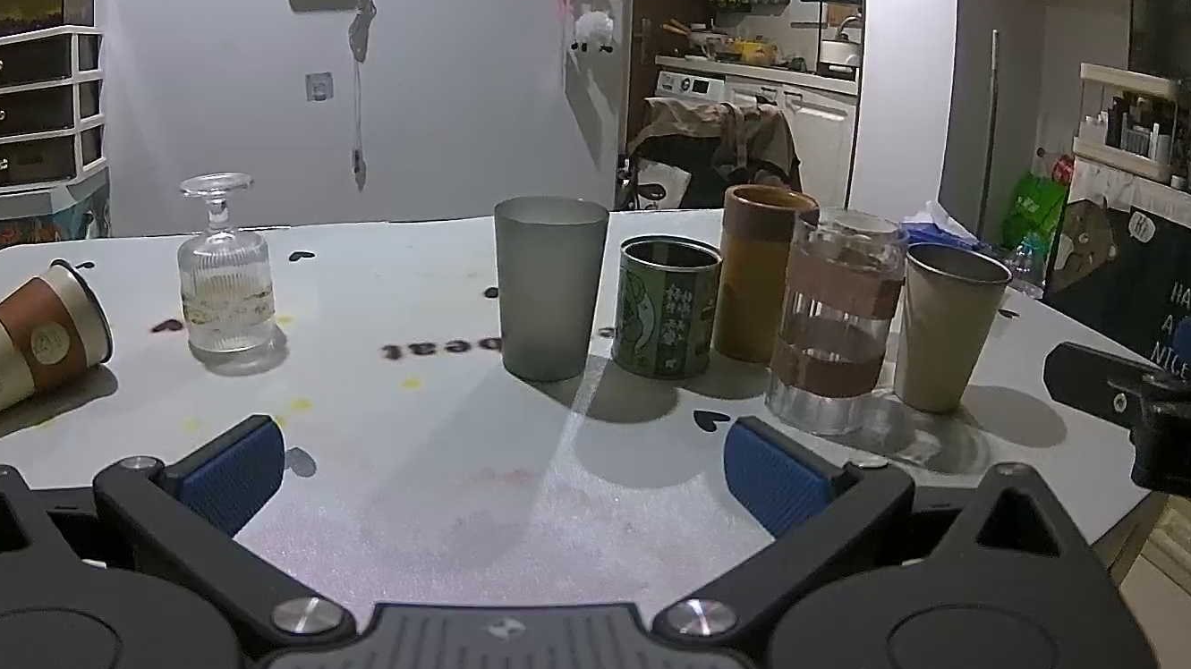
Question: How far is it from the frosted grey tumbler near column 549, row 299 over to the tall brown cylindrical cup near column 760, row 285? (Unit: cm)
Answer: Approx. 15.8cm.

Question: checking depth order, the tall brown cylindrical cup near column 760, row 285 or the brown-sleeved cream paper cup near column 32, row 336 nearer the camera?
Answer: The brown-sleeved cream paper cup.

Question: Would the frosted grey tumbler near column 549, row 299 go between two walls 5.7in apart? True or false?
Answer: True.

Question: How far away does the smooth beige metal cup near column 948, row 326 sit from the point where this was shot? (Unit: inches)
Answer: Approx. 14.5in.

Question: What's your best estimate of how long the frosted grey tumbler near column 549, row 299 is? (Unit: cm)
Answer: Approx. 12.9cm.

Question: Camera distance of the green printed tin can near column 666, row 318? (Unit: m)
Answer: Approx. 0.439m.

